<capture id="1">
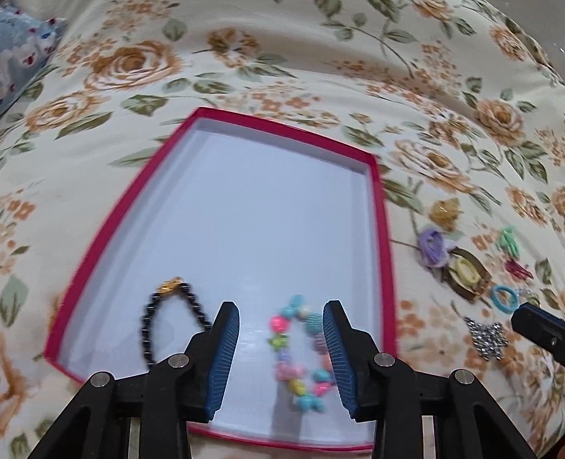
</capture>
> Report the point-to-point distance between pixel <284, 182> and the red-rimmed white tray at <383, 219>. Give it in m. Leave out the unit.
0.103
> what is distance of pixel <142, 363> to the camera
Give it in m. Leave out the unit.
0.142
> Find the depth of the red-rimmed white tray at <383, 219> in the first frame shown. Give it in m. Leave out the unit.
0.236
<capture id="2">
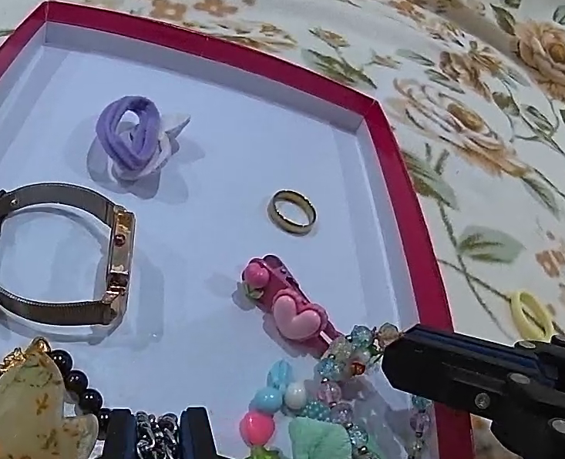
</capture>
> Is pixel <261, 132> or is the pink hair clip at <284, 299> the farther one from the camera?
pixel <261, 132>
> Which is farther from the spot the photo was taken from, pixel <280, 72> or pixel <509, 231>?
pixel <509, 231>
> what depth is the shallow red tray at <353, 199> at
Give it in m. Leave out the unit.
0.262
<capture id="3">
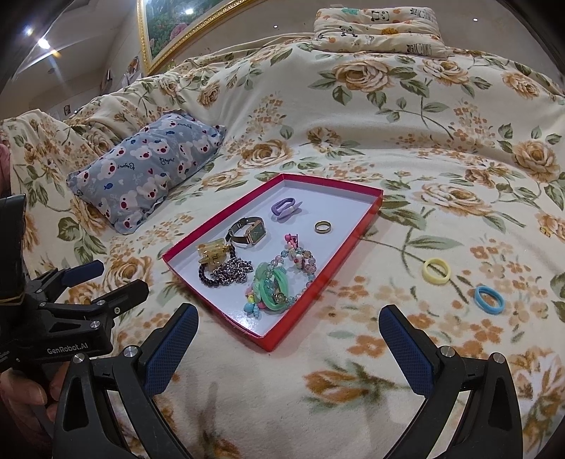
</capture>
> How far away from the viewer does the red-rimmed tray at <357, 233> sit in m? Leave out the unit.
0.249
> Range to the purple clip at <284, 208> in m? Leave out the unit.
0.333
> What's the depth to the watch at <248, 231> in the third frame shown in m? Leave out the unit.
0.286
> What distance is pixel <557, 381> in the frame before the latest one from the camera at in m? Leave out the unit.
0.143
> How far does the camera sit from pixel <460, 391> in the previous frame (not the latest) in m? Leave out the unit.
0.142
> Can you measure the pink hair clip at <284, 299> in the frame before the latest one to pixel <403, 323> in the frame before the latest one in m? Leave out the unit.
0.069
